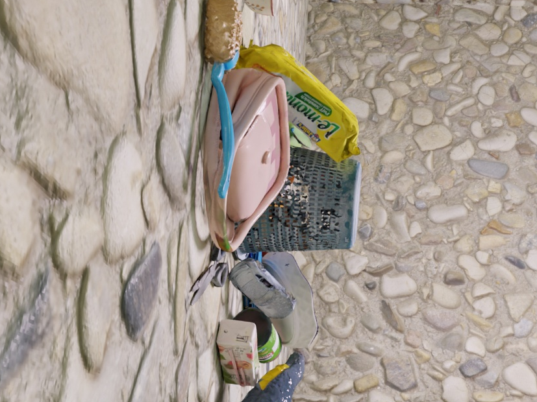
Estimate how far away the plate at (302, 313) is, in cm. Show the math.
Opposite edges: (283, 252), (299, 348)
Real size across the view ≈ 19.6 cm
Size in pixels = √((299 - 283)² + (348 - 252)²) = 97 px
Focal length ≈ 600 px
Distance = focal length · real size / size in pixels = 600 · 19.6 / 97 = 121.2 cm
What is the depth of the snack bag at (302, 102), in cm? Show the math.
Opposite edges: (243, 47), (358, 154)
Real size across the view ≈ 25.5 cm
Size in pixels = √((358 - 243)² + (154 - 47)²) = 157 px
Distance = focal length · real size / size in pixels = 600 · 25.5 / 157 = 97.5 cm
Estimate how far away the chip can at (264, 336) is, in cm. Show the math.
Opposite edges: (244, 308), (275, 359)
Real size across the view ≈ 10.6 cm
Size in pixels = √((275 - 244)² + (359 - 308)²) = 60 px
Distance = focal length · real size / size in pixels = 600 · 10.6 / 60 = 106.0 cm
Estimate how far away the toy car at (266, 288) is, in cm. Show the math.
Opposite edges: (237, 263), (288, 315)
Real size across the view ≈ 11.5 cm
Size in pixels = √((288 - 237)² + (315 - 263)²) = 73 px
Distance = focal length · real size / size in pixels = 600 · 11.5 / 73 = 94.5 cm
